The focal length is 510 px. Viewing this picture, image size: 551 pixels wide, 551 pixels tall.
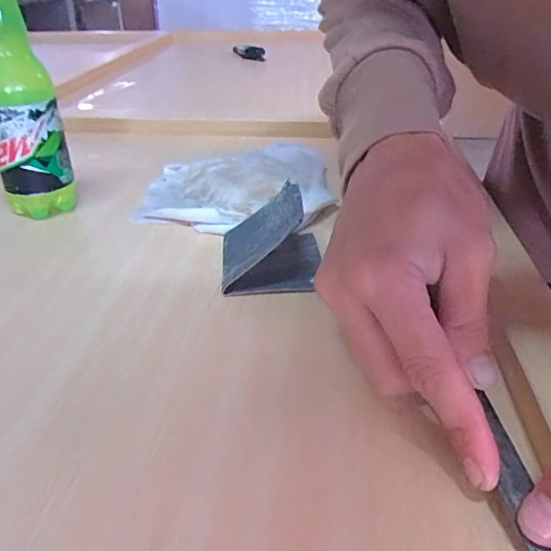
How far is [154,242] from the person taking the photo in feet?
1.278

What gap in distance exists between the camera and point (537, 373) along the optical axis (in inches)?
9.50

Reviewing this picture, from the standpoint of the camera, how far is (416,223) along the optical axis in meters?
0.220

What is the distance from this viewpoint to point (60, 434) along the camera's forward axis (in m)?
0.240

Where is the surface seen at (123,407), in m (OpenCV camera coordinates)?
(-0.075, 0.064, 0.251)

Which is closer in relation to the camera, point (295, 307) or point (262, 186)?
point (295, 307)

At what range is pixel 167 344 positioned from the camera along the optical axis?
0.291 meters

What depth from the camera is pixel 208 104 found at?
1466mm

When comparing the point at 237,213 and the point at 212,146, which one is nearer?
the point at 237,213

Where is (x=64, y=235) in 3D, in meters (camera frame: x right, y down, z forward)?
(-0.171, -0.033, 0.409)

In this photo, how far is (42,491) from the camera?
21.4cm

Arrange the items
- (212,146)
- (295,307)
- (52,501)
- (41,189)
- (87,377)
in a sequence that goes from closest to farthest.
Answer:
(52,501)
(87,377)
(295,307)
(41,189)
(212,146)

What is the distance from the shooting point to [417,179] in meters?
0.228

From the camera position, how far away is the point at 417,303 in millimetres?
215

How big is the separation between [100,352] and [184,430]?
76 millimetres

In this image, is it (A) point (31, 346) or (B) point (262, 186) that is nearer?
(A) point (31, 346)

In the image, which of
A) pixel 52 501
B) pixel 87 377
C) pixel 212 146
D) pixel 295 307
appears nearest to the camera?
pixel 52 501

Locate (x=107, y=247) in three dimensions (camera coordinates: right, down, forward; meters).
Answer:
(-0.129, -0.022, 0.386)

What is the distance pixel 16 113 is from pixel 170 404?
26.6 cm

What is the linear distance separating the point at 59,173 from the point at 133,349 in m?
0.203

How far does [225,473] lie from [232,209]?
0.242m

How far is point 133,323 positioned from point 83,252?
111 mm

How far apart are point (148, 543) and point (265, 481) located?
0.051 metres
